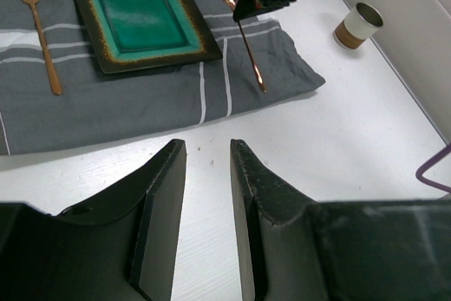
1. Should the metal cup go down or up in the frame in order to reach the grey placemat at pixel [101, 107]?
down
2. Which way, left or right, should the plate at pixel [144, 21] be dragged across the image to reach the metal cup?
right
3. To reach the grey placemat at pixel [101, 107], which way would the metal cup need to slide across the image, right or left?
left
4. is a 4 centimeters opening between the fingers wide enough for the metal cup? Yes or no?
no
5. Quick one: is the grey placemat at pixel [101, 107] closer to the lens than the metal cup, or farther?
closer
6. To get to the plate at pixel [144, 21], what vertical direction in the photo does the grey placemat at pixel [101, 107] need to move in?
up
